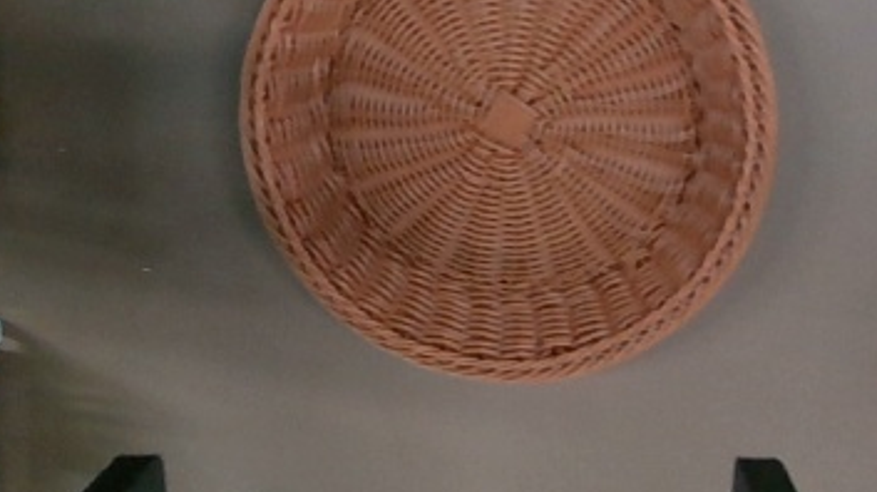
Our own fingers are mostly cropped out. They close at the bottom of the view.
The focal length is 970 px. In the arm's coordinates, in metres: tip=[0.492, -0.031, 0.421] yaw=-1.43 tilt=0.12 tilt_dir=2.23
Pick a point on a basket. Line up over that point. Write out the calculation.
Basket: at (508, 95)
Where the gripper would land: (575, 98)
Gap right in the image ≈ -0.039 m
Gap up in the image ≈ 0.001 m
Image right, in the arm's axes = (cos(yaw), sin(yaw)) = (cos(-1.43), sin(-1.43)) = (0.140, -0.990)
Image up, in the arm's axes = (-sin(yaw), cos(yaw)) = (0.990, 0.140)
Move = gap right × image right + gap up × image up = -0.039 × (0.140, -0.990) + 0.001 × (0.990, 0.140) = (-0.004, 0.039) m
Goal = tip + move = (0.492, -0.031) + (-0.004, 0.039) = (0.488, 0.008) m
Distance to move = √((-0.004)² + 0.039²) = 0.039 m
Lined up before the move (within 0.02 m)? 0.039 ≥ 0.02, so no
